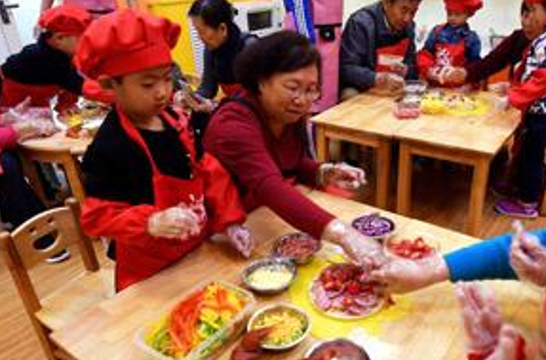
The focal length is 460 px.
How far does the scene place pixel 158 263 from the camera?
1.64 meters

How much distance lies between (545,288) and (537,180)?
225cm

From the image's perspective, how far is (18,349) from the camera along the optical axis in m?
2.45

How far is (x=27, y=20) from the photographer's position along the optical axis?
5030 mm

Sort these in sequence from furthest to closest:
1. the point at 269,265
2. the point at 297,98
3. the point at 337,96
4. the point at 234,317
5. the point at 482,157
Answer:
1. the point at 337,96
2. the point at 482,157
3. the point at 297,98
4. the point at 269,265
5. the point at 234,317

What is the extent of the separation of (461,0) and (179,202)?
2.85 metres

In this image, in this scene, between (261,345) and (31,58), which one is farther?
(31,58)

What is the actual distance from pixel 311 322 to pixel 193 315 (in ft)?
0.99

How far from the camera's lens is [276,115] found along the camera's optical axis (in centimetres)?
181

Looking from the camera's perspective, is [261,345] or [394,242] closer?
[261,345]

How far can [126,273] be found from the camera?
1703 mm

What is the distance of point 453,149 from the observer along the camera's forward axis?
2449mm

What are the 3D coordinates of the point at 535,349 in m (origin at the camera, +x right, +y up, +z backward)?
(0.44, -0.28, -0.69)

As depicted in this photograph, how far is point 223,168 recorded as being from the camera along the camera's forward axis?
1755 millimetres

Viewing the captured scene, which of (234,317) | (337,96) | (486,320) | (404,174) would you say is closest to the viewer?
(486,320)

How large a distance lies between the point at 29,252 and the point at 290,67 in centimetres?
115

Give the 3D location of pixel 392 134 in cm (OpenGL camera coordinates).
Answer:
(71, 26, -264)

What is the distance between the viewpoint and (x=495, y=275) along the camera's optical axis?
1219 millimetres

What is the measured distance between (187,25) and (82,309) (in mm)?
4645

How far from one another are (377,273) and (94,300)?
4.01 ft

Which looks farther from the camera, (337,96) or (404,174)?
(337,96)

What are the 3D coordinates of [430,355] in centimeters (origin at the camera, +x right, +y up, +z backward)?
(39, -43, -105)

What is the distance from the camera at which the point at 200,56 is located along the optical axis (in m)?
5.97
